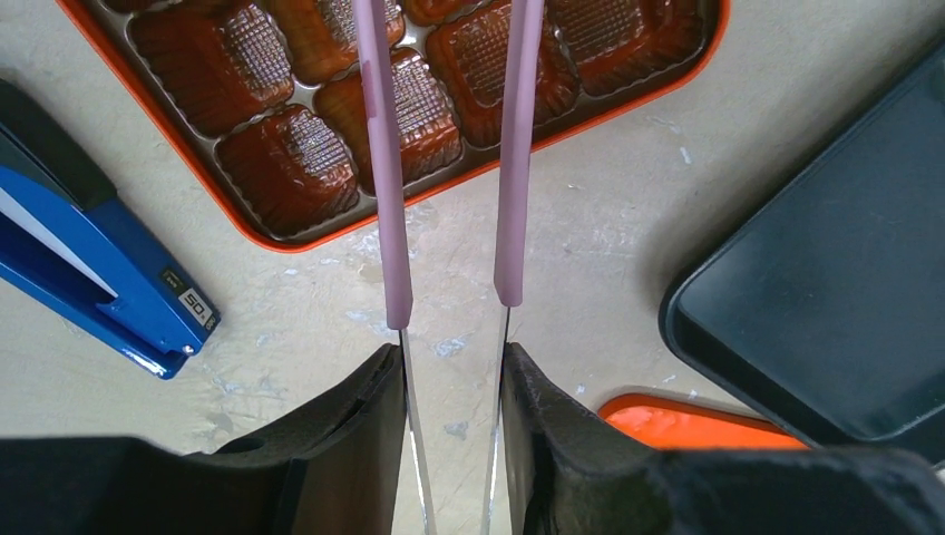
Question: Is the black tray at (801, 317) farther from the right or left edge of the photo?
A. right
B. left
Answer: B

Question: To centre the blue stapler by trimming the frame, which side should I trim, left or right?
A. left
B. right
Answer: B

